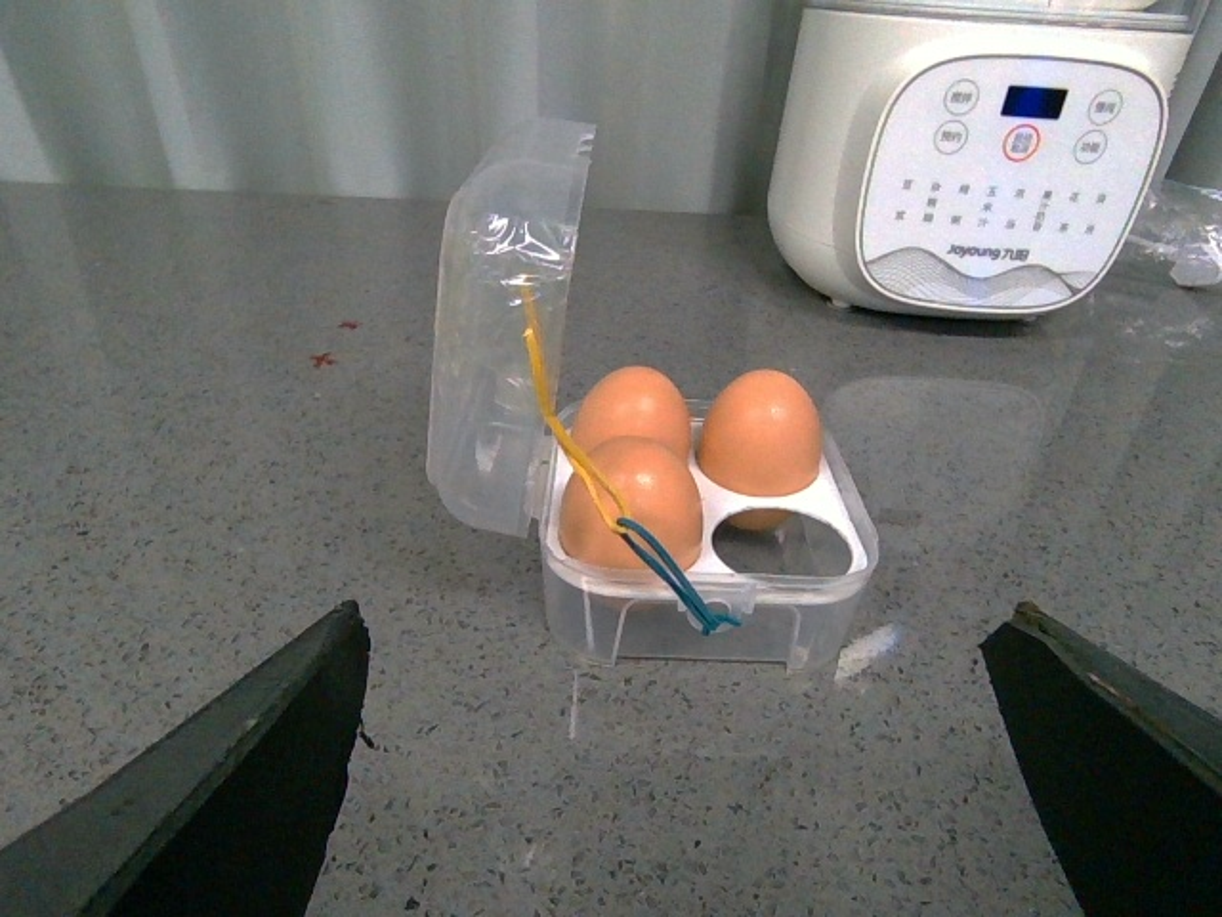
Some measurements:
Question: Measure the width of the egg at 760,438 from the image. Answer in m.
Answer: I'd estimate 0.039 m.

